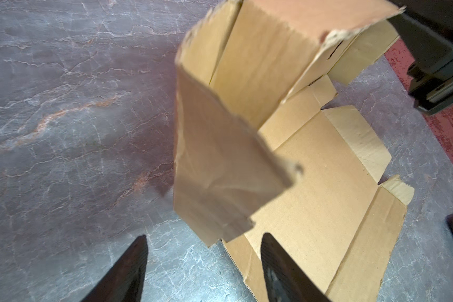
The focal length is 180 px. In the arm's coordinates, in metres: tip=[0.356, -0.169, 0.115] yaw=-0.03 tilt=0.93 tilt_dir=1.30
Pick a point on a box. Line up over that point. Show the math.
Box: pixel (249, 88)
Going straight down, the gripper lands at: (170, 237)
Offset right in the image ≈ 0.014 m
Offset up in the image ≈ 0.070 m
Image right, in the arm's axes = (cos(yaw), sin(yaw)) = (cos(-0.03), sin(-0.03)) = (1.000, -0.030)
Image up, in the arm's axes = (-sin(yaw), cos(yaw)) = (0.030, 1.000)
Move = offset right * image right + offset up * image up = 0.014 * (1.000, -0.030) + 0.070 * (0.030, 1.000) = (0.016, 0.070) m
New position = tip + move = (0.356, -0.169) + (0.016, 0.070) = (0.372, -0.099) m
Length of the move = sqrt(0.016^2 + 0.070^2) = 0.072 m
Lined up to begin with (within 0.02 m)? 0.072 >= 0.02, so no
